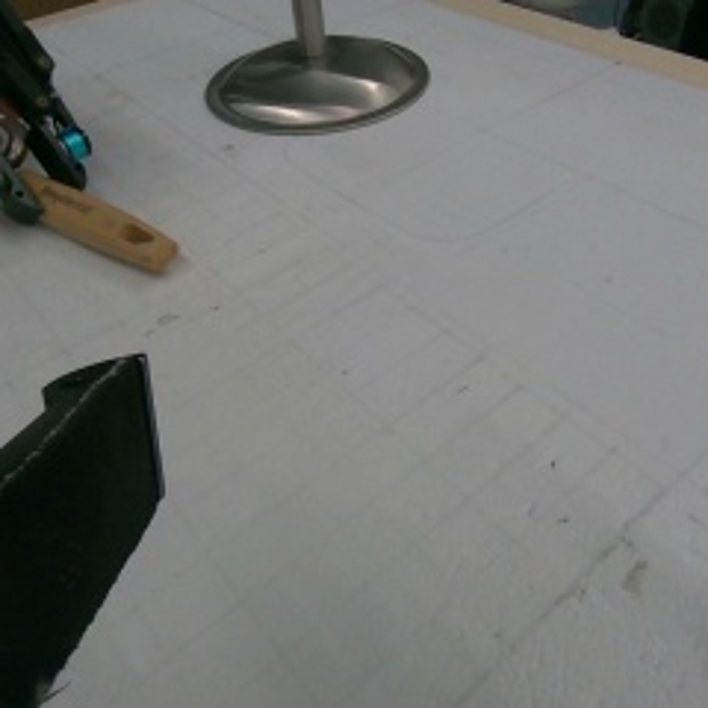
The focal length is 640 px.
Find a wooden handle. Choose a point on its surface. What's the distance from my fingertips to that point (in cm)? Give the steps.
Where the fingertips would meet: pixel (428, 390), depth ≈ 11.2 cm
Wooden handle: pixel (81, 213), depth ≈ 30.3 cm
Ahead = object depth - fingertip depth = 30.3 - 11.2 = 19.1 cm
Right of the fingertips ≈ -14.9 cm
Down from the fingertips ≈ -7.3 cm
Straight-line distance = sqrt(ahead^2 + right^2 + down^2) = sqrt(19.1^2 + (-14.9)^2 + (-7.3)^2) = 25.3 cm
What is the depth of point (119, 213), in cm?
30.1
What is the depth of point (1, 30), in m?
0.316
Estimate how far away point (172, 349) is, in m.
0.257
